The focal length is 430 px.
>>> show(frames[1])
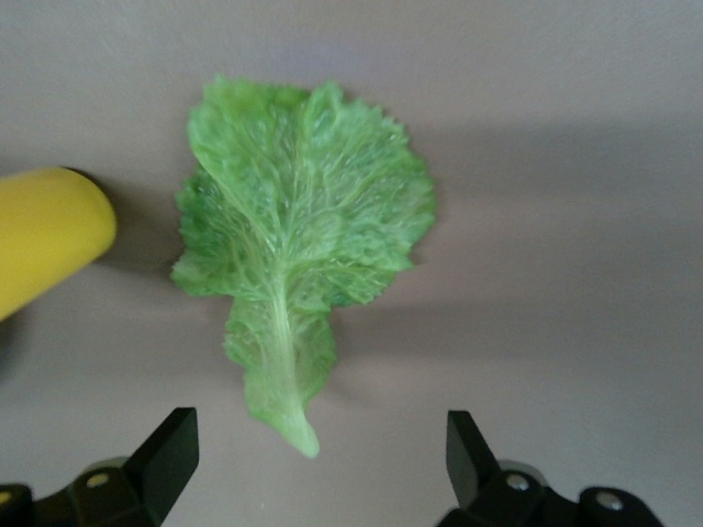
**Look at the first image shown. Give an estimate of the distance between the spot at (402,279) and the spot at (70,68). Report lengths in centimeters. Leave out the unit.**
17.8

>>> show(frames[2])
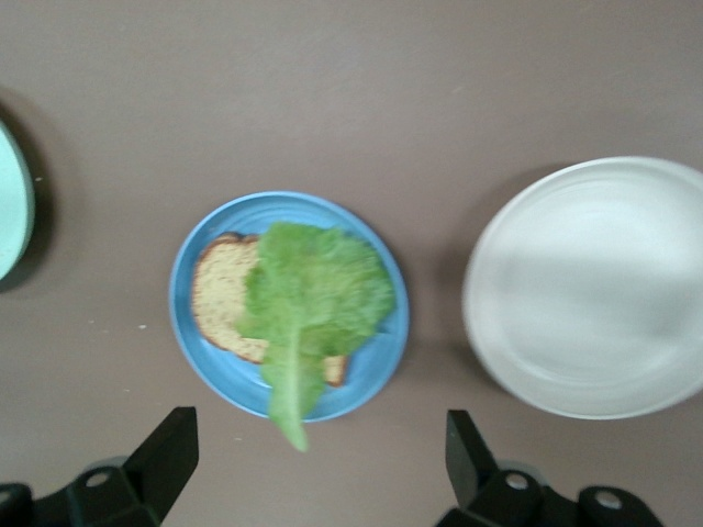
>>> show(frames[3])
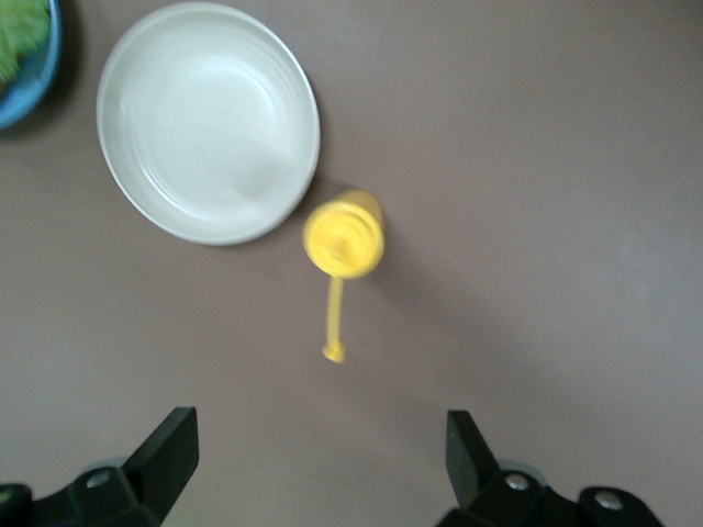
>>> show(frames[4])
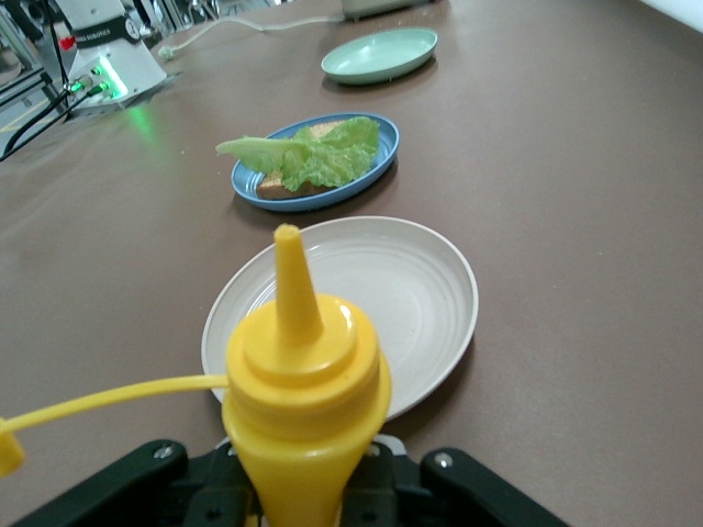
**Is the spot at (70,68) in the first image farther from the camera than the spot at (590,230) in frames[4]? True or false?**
False.

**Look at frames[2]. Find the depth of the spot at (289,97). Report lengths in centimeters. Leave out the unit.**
33.2

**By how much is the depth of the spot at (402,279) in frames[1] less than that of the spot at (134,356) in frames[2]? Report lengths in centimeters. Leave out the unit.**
18.8

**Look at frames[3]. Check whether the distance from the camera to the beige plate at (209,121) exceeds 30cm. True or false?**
True.

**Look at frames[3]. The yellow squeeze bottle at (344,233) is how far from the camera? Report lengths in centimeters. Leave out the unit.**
25.0

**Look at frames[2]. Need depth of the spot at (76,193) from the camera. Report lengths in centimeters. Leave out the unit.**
37.7

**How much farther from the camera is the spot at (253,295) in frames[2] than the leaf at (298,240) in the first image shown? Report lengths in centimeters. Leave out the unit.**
14.9

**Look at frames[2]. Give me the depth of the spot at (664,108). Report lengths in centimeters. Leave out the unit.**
29.5

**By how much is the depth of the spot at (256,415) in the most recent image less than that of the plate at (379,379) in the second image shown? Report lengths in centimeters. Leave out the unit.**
25.1

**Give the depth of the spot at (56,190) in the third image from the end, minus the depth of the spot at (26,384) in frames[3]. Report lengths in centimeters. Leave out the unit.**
-10.1

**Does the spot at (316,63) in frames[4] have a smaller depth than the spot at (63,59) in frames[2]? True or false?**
False.

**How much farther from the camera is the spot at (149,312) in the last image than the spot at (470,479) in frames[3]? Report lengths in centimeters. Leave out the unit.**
26.6

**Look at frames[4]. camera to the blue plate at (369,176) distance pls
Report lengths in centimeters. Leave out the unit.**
42.5

